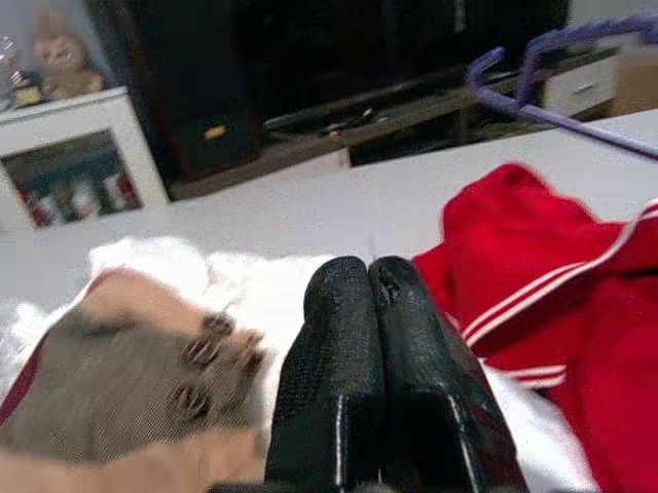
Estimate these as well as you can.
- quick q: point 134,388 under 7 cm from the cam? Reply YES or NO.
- NO
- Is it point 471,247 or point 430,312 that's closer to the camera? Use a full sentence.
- Of point 471,247 and point 430,312, the shallower in depth is point 430,312.
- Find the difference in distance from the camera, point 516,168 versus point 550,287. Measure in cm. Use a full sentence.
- The additional distance from the camera to point 516,168, beyond point 550,287, is 8.5 cm.
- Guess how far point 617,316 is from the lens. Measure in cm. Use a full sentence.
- The range from the camera to point 617,316 is 19.5 cm.
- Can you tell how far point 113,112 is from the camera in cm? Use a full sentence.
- Point 113,112 appears at a camera distance of 102.8 cm.
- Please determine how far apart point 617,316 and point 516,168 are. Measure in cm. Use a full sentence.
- The distance separating point 617,316 and point 516,168 is roughly 11.8 cm.
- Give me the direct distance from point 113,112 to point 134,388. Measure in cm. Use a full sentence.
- The distance of point 113,112 from point 134,388 is about 106.7 cm.
